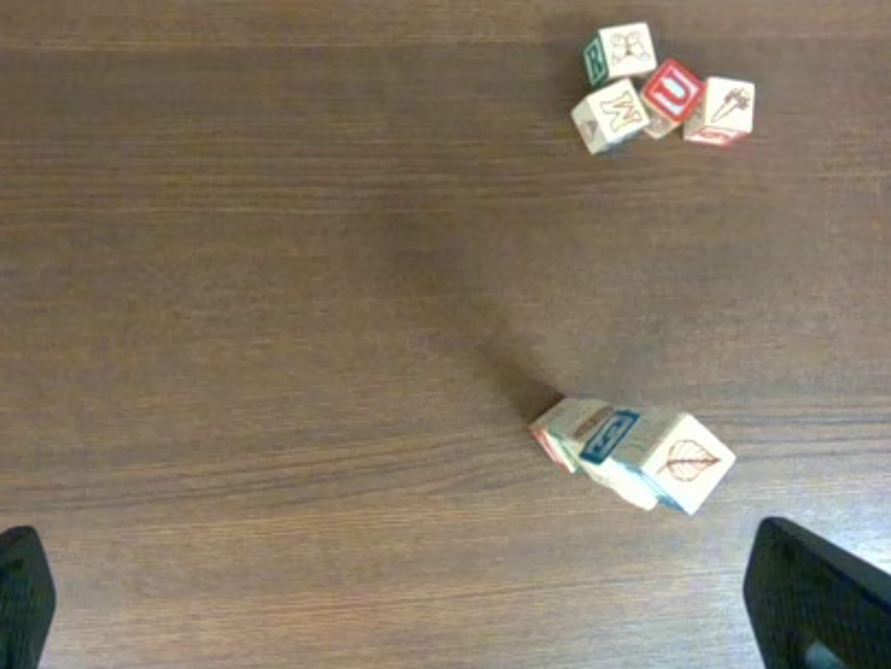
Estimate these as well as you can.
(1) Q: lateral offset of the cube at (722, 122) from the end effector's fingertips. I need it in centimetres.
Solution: Right 19.1 cm
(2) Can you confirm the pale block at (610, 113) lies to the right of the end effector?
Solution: Yes
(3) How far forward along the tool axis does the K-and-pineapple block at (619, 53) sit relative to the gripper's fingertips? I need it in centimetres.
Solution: 37.7 cm
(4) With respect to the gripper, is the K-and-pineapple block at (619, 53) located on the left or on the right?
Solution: Right
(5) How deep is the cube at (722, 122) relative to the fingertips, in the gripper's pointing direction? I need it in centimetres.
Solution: 36.2 cm
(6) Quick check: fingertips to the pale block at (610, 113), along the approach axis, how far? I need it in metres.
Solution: 0.358 m
